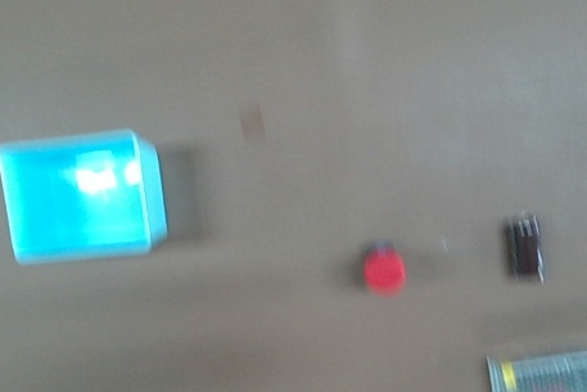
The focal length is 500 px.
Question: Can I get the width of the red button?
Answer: 3.9 cm

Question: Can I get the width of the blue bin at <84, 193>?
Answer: 15.2 cm

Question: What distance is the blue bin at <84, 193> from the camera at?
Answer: 56.2 cm

